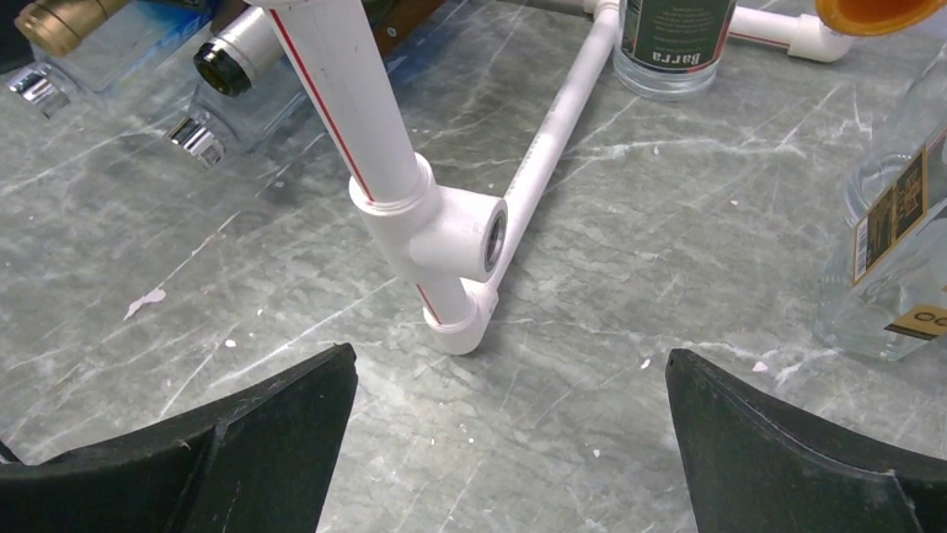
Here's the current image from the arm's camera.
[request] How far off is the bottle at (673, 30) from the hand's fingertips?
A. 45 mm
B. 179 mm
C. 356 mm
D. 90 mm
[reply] C. 356 mm
